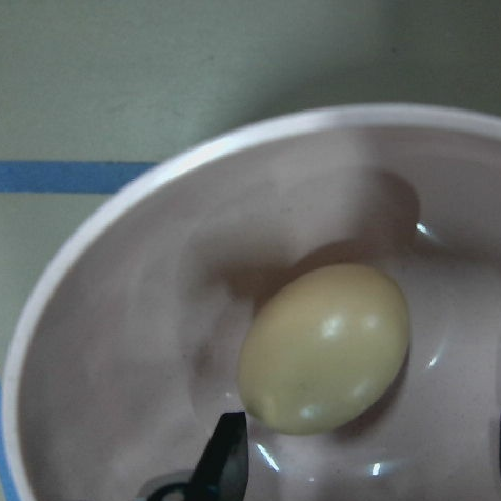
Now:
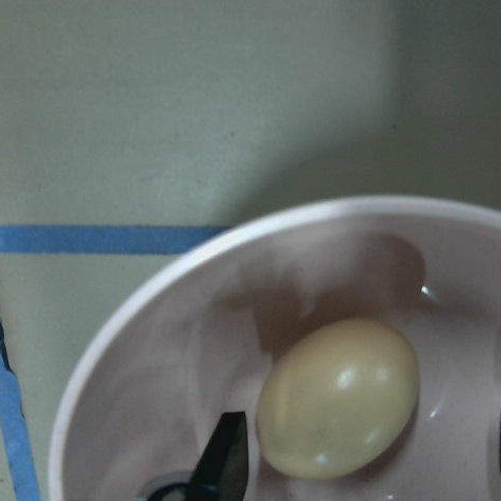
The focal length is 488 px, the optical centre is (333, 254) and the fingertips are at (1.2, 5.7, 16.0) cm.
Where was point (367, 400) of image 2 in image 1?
[355, 351]
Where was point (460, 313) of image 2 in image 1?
[463, 258]
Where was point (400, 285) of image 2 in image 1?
[397, 228]
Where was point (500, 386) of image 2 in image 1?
out of view
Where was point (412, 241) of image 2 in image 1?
[412, 175]
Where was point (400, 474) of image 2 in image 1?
[392, 426]
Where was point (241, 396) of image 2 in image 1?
[225, 346]
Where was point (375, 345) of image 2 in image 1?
[363, 293]
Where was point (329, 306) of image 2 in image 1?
[321, 251]
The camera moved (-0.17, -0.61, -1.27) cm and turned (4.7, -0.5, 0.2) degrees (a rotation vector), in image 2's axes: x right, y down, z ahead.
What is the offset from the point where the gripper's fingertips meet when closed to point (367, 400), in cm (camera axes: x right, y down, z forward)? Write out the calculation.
In image 1: (355, 351)
Lens distortion: small
Corrected for the turn = (355, 351) rotated by (-4.7, 0.5, -0.2) degrees = (360, 393)
Disparity in x = 360 - 367 = -7 px, too small to triangulate
Depth by eye ~ 14.2 cm
Right of the camera = (x - centre x) * depth / focal length = (367 - 333) * 14.2 / 488 = 1.0 cm
Down from the camera = (y - centre y) * depth / focal length = (400 - 254) * 14.2 / 488 = 4.2 cm
Offset = (right, down, depth) - fingertips = (1.0, 4.2, 14.2) - (1.2, 5.7, 16.0) = (-0.2, -1.5, -1.8) cm
Between the fingers? maybe
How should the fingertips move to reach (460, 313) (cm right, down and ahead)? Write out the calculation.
In image 1: (463, 258)
Lens distortion: small
Corrected for the turn = (463, 258) rotated by (-4.7, 0.5, -0.2) degrees = (468, 298)
Disparity in y = 298 - 313 = -15 px
Pixels from centre = 298 - 254 = 44 px
Depth = (focal length * move down - pixels from centre * move ahead) / disparity = (488 * (-0.61) - 44 * (-1.27)) / (-15) = (-297.68 - (-55.88)) / (-15) = -241.8 / (-15) = 16.1 cm
Right of the camera = (x - centre x) * depth / focal length = (460 - 333) * 16.1 / 488 = 4.2 cm
Down from the camera = (y - centre y) * depth / focal length = (313 - 254) * 16.1 / 488 = 1.9 cm
Offset = (right, down, depth) - fingertips = (4.2, 1.9, 16.1) - (1.2, 5.7, 16.0) = (3.0, -3.8, 0.1) cm
Between the fingers? no
